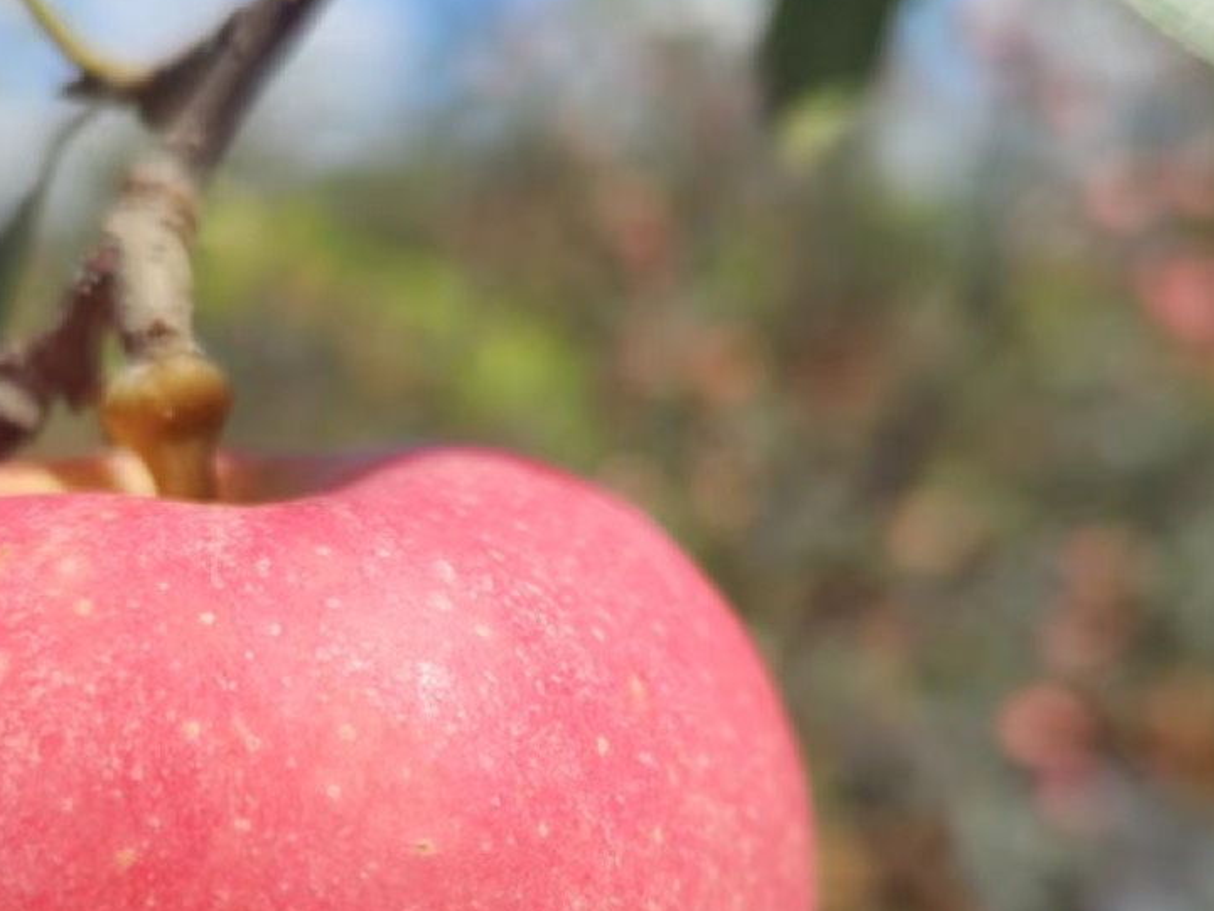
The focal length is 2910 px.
Q1. What distance separates the apple stem seen at (161, 336) from the camera in centimetres?
A1. 20.4 cm

Q2. How far away does point (513, 523) sit from the point where this was shot in centimetres?
A2. 20.6 cm

Q3. In this picture, how far from the camera is point (17, 645) in centimetres?
A3. 18.7 cm

Q4. What's the straight distance from the apple stem seen at (161, 336) over to point (513, 523) in centimetres?
A4. 2.8 cm

Q5. Point (393, 825) is how far from the camera in centimetres?
A5. 18.5 cm

Q6. What distance separates point (504, 630) from the camera in centimetres?
A6. 19.5 cm

Q7. Point (504, 630) is how far from point (393, 825) in centimetres?
A7. 1.8 cm

